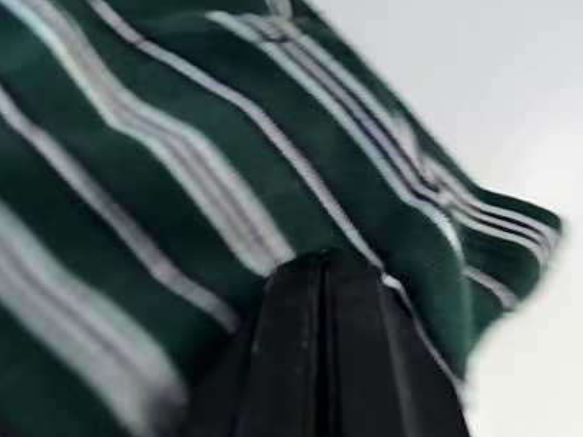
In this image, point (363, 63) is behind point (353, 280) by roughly 39 mm.
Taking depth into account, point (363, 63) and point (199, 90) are 46 mm apart.
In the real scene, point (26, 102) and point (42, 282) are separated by 39 mm, point to point.
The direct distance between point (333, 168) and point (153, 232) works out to 43 mm.
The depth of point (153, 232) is 94 mm.
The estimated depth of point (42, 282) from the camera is 89 mm.
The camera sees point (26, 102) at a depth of 99 mm.
